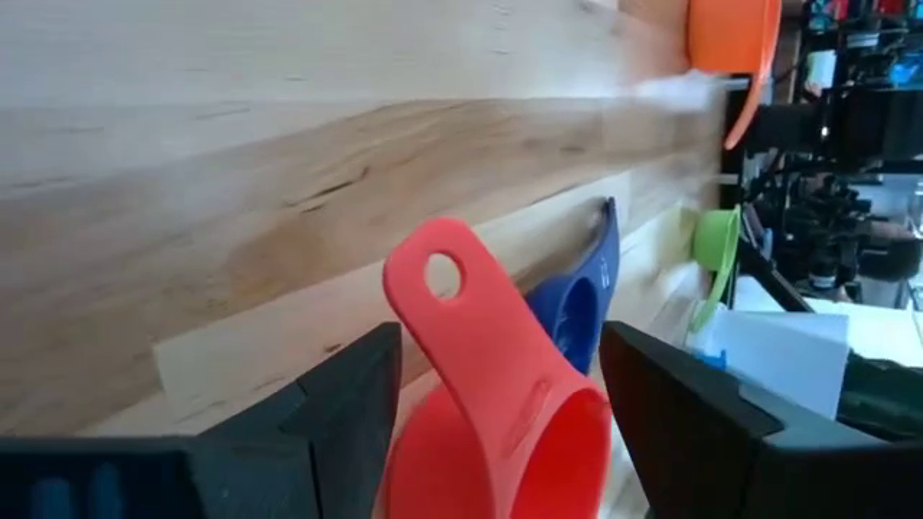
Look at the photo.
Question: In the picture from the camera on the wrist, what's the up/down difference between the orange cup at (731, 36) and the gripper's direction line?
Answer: 0.098 metres up.

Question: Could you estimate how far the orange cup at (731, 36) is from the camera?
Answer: Roughly 0.360 metres.

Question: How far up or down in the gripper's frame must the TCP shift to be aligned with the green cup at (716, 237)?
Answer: 0.077 metres down.

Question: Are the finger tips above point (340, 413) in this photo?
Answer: Yes.

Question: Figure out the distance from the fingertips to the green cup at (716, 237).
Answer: Roughly 0.425 metres.

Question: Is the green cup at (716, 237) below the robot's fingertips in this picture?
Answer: No.

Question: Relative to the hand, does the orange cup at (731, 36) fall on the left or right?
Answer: Right.

